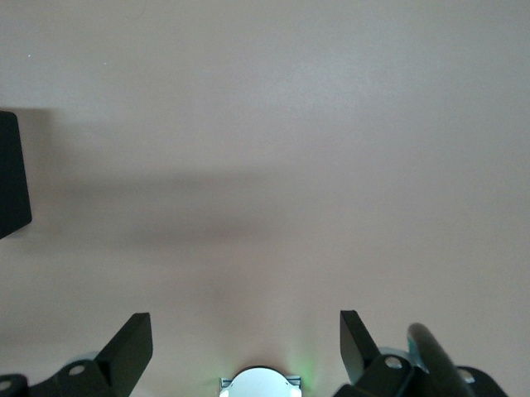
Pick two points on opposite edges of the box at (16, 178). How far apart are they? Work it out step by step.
Real size ~ 21.8 cm
Endpoints: (16, 115), (16, 231)
Size in the image = 231 - 115 = 116 px
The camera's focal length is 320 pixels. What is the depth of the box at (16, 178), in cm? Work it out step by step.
Distance from the camera = focal length * real size / size in the image = 320 * 21.8 / 116 = 60.1 cm
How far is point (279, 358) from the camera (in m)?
0.727
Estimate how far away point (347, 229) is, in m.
0.645
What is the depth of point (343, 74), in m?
0.574
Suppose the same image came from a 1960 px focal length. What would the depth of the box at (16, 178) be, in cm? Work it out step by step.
Distance from the camera = focal length * real size / size in the image = 1960 * 21.8 / 116 = 368.3 cm
